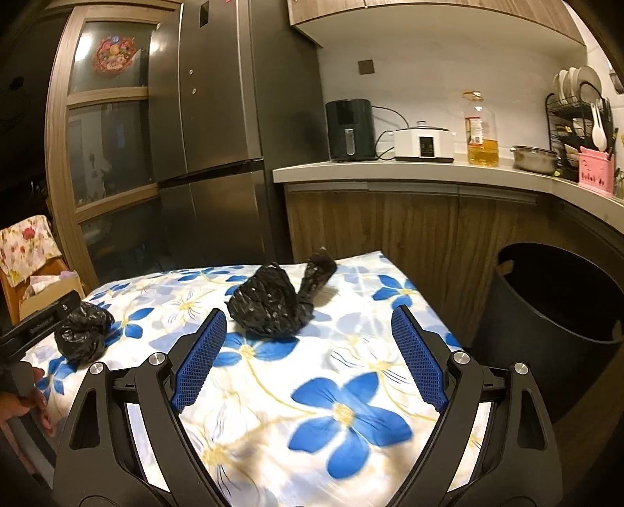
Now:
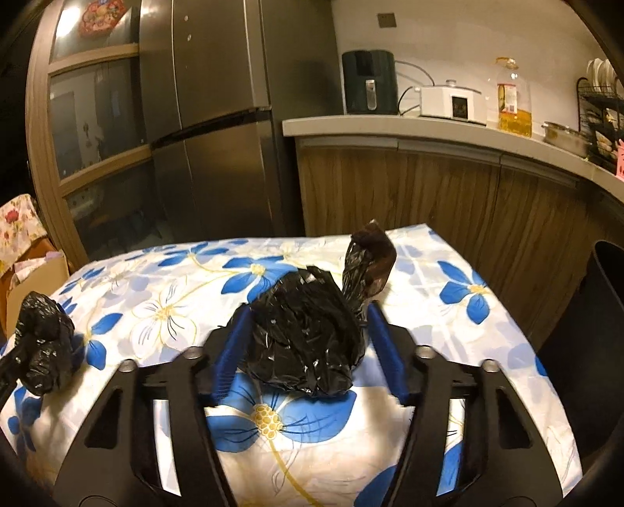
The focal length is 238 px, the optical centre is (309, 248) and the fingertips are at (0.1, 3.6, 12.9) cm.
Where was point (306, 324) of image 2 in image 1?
[269, 291]
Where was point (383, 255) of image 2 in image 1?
[327, 269]
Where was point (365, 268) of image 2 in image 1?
[316, 277]
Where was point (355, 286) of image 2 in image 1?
[306, 286]
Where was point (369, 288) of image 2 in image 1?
[317, 288]
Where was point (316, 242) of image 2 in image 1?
[294, 267]
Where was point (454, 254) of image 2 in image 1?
[395, 270]
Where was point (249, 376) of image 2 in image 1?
[240, 332]
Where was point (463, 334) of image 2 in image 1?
[383, 317]
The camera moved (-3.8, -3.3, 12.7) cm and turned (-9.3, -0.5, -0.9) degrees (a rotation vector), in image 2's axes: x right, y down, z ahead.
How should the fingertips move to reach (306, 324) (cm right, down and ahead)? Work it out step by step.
Match in image 1: (269, 291)
Lens distortion: small
With the camera's turn undone = (269, 291) rotated by (9.3, 0.5, 0.9) degrees = (271, 251)
Shift in y = 251 - 324 = -73 px
Pixels from centre = 251 - 248 = 3 px
Depth = (focal length * move down - pixels from centre * move ahead) / shift = (238 * (-3.3) - 3 * 12.7) / (-73) = (-785.4 - 38.1) / (-73) = -823.5 / (-73) = 11.3 cm
Right of the camera = (x - centre x) * depth / focal length = (306 - 309) * 11.3 / 238 = -0.1 cm
Down from the camera = (y - centre y) * depth / focal length = (324 - 248) * 11.3 / 238 = 3.6 cm
Offset = (right, down, depth) - fingertips = (-0.1, 3.6, 11.3) - (0.1, 3.6, 12.9) = (-0.2, 0.0, -1.6) cm
If I closed now, would that point be between the fingertips? yes
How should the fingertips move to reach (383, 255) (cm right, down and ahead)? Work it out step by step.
Match in image 1: (327, 269)
Lens distortion: small
With the camera's turn undone = (327, 269) rotated by (9.3, 0.5, 0.9) degrees = (329, 231)
Shift in x = 329 - 383 = -54 px
Pixels from centre = 329 - 309 = 20 px
Depth = (focal length * move right - pixels from centre * move ahead) / shift = (238 * (-3.8) - 20 * 12.7) / (-54) = (-904.4 - 254) / (-54) = -1158.4 / (-54) = 21.5 cm
Right of the camera ≈ 6.9 cm
Down from the camera ≈ 0.7 cm
Offset = (right, down, depth) - fingertips = (6.9, 0.7, 21.5) - (0.1, 3.6, 12.9) = (6.8, -2.9, 8.6) cm
If I closed now, would that point be between the fingertips? no
